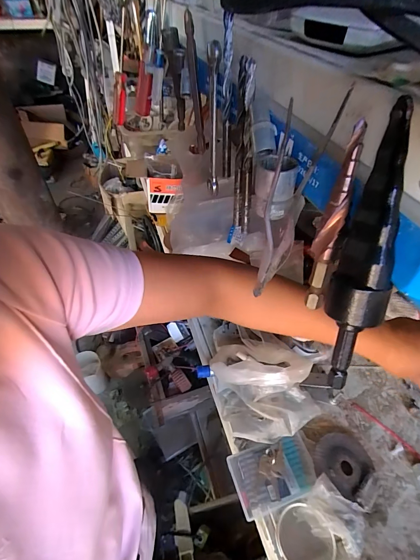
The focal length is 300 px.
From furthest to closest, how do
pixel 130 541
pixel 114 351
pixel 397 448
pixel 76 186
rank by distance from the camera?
pixel 76 186 > pixel 114 351 > pixel 397 448 > pixel 130 541

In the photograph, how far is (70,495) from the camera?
0.233m

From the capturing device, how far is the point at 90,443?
0.817 ft

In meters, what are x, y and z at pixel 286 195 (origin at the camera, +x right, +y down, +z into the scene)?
(0.035, -0.038, 0.135)

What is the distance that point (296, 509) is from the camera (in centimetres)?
37.1

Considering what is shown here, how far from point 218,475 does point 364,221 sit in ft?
2.550

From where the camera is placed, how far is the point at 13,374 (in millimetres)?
203

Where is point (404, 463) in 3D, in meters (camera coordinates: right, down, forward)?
(0.259, 0.244, 0.398)

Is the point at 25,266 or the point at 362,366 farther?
the point at 362,366

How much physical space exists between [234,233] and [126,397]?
3.520ft

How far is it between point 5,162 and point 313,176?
1.286 metres

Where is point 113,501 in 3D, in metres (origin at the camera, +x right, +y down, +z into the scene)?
(-0.108, 0.248, 0.335)

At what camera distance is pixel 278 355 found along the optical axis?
0.409m

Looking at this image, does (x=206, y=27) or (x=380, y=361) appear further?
(x=380, y=361)

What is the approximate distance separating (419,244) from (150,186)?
2.030 feet

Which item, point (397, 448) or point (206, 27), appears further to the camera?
point (397, 448)

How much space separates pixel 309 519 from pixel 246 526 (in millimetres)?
320

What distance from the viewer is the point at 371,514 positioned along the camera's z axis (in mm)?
354

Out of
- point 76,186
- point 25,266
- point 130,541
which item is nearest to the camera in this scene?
point 25,266

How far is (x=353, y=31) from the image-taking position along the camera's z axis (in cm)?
13.2

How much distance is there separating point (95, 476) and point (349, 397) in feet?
1.214

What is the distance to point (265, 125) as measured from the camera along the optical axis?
0.465 ft

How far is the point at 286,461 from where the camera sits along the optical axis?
1.261 ft
